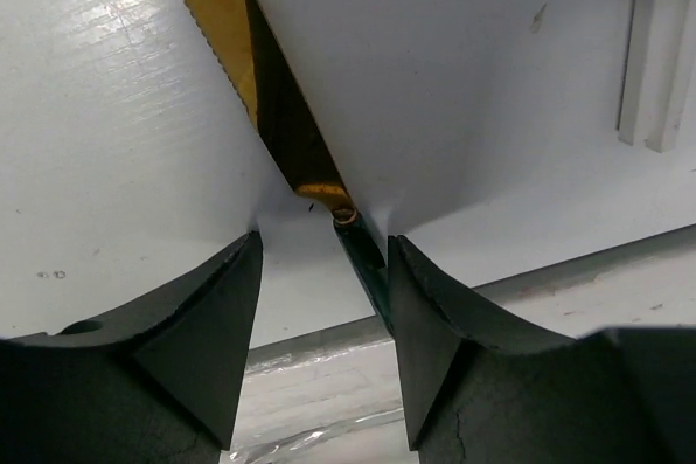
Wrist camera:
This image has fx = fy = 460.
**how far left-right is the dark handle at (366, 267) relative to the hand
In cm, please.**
Right 1.5 cm.

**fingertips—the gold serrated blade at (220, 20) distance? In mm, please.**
About 78 mm.

